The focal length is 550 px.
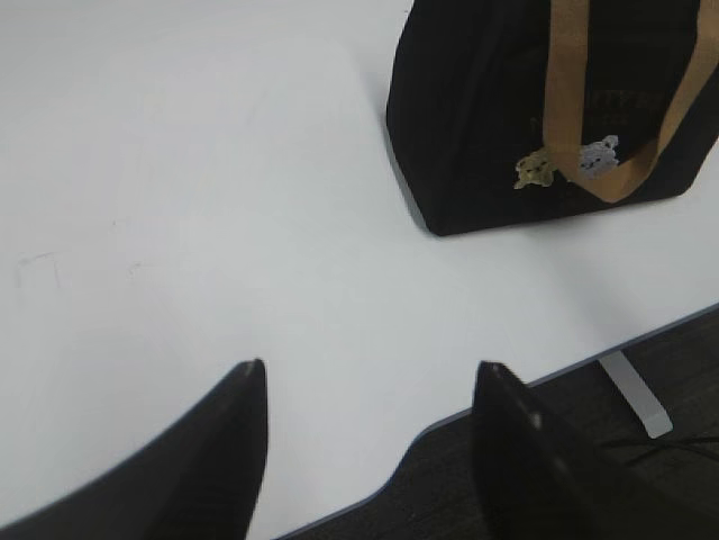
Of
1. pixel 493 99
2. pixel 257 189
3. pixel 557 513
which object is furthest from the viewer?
pixel 257 189

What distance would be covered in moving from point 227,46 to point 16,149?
0.769 feet

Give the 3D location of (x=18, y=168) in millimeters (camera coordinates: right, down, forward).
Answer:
(-305, -76, 494)

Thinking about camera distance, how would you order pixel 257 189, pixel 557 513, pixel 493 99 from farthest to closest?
pixel 257 189
pixel 493 99
pixel 557 513

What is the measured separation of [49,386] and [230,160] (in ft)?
0.774

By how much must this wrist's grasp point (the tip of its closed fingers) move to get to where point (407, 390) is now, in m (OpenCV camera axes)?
(0.029, 0.061, 0.259)

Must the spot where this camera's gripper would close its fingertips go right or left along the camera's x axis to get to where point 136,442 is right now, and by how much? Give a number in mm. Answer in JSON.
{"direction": "left", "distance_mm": 147}

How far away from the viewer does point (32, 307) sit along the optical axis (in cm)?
41.2

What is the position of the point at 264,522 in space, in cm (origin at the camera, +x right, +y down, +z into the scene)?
(-5.8, 15.9, 33.1)

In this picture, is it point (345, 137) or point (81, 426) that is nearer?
point (81, 426)

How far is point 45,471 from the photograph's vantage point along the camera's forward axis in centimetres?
34.5

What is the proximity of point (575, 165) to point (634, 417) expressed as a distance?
1015 mm

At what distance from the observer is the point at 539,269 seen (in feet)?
1.441

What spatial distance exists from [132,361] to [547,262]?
0.322m

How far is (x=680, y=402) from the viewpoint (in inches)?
48.27

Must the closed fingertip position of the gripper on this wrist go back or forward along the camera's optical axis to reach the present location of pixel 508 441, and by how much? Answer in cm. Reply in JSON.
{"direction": "back", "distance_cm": 2.4}

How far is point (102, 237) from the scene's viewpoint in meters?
0.451

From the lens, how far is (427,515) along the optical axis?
1.047 m

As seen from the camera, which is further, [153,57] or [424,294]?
[153,57]

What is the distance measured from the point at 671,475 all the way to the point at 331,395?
1066mm

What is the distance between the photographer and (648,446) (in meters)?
1.167

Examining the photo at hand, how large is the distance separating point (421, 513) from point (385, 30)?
0.857m

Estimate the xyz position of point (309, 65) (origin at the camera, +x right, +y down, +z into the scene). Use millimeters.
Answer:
(-56, -201, 590)

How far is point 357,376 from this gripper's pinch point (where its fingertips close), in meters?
0.269

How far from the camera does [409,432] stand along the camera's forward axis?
363 mm

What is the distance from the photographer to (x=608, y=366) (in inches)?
49.39

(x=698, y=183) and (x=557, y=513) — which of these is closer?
(x=557, y=513)
